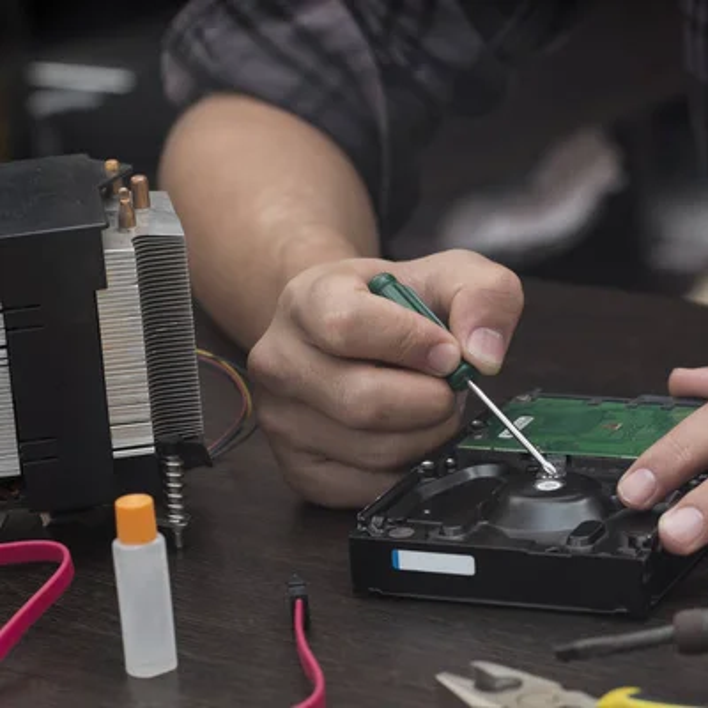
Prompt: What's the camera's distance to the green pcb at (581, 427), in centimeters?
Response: Around 86.3 centimeters.

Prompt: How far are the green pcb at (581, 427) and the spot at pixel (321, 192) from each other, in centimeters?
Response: Close to 24.0 centimeters.

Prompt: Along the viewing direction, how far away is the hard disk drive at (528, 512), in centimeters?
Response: Depth: 78.2 centimeters.

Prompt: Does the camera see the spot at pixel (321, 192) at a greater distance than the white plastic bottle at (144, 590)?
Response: yes

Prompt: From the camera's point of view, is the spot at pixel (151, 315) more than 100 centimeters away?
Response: no

